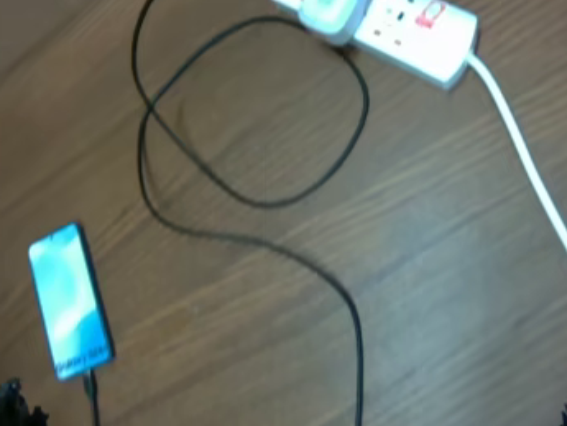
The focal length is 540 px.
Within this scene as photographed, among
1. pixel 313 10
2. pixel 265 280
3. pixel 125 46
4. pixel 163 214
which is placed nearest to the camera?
pixel 313 10

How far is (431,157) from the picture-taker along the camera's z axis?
0.475 m

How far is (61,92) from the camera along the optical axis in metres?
0.653

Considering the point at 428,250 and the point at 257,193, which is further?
the point at 257,193

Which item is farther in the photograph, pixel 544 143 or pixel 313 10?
pixel 313 10

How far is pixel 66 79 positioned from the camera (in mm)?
653

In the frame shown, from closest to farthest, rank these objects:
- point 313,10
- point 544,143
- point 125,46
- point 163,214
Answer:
1. point 544,143
2. point 313,10
3. point 163,214
4. point 125,46

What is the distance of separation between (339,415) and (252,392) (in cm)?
8.7

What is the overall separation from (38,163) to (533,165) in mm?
541

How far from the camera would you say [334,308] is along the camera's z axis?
485 mm

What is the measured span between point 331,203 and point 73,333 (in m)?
0.311

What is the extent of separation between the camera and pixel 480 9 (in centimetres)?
48.1

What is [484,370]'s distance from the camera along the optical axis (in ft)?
1.406

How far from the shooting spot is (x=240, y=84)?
56.2 cm

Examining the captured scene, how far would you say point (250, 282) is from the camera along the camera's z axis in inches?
20.47

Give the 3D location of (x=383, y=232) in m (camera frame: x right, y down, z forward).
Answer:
(0.092, 0.018, 0.479)

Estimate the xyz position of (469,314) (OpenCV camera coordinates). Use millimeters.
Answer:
(158, 86, 440)

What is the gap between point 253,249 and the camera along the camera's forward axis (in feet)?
1.720

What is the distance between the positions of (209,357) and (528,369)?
0.290 metres

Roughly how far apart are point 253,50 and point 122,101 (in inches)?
6.51

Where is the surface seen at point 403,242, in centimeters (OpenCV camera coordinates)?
(10.8, 2.7, 47.2)

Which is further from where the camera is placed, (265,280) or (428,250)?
(265,280)

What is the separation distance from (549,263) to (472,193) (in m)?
0.086
